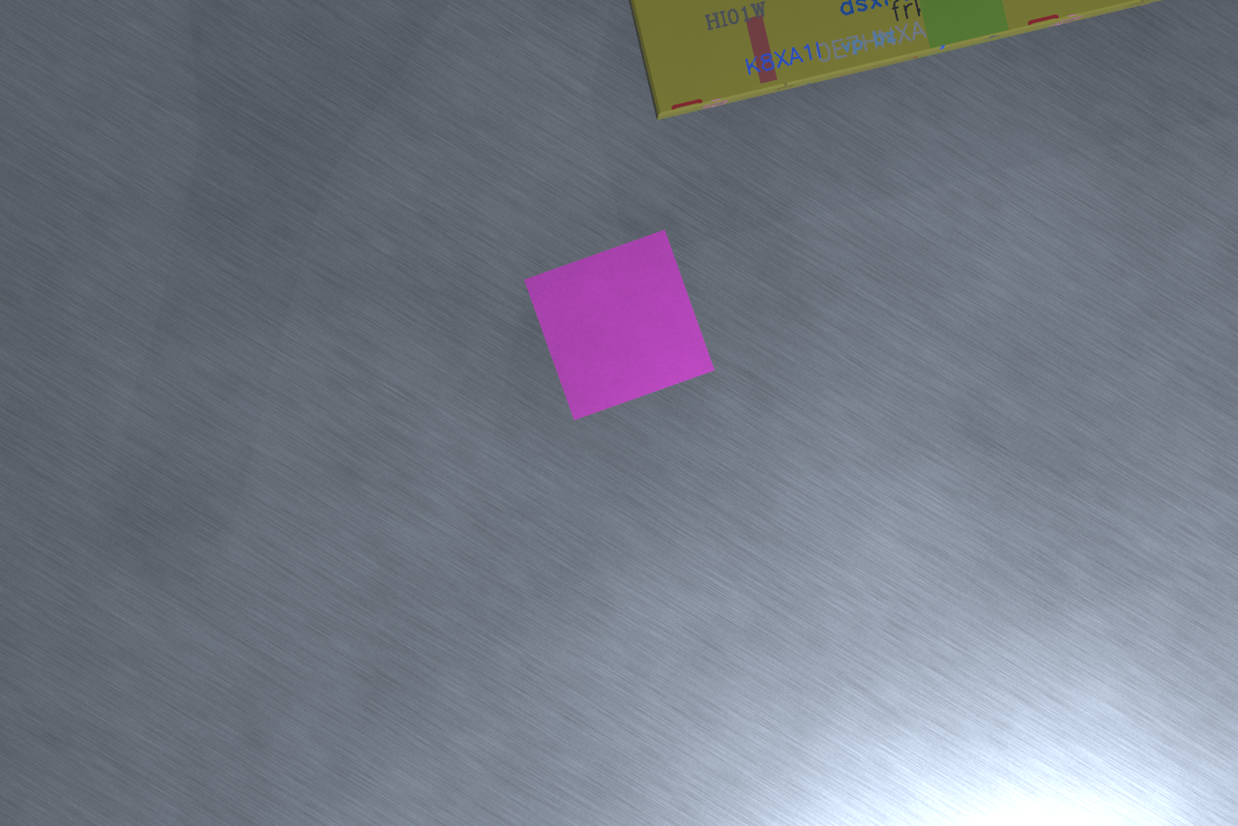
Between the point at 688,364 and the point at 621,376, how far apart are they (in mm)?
19

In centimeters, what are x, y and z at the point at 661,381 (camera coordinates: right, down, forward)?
(1.2, -0.9, 103.9)

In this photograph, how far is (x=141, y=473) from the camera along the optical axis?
3.548ft

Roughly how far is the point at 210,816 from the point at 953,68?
306 millimetres

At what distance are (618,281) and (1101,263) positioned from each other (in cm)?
14.6

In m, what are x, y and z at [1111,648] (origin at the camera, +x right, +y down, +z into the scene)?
(0.143, 0.068, 1.084)

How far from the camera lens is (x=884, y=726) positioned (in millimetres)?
1085

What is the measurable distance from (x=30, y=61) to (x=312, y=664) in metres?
0.19

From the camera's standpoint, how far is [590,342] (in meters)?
1.04

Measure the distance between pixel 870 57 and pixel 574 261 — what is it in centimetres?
10.1

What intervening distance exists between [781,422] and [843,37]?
0.12m

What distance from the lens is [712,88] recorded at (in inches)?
41.08

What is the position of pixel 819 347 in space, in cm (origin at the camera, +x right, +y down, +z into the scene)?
(5.8, -1.9, 108.0)

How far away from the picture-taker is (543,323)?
103.8cm

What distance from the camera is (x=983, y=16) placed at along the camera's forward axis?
3.421 ft

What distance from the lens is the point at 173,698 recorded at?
3.557 feet

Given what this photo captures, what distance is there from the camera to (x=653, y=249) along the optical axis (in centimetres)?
103.7

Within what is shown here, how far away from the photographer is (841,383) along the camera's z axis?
3.545 feet
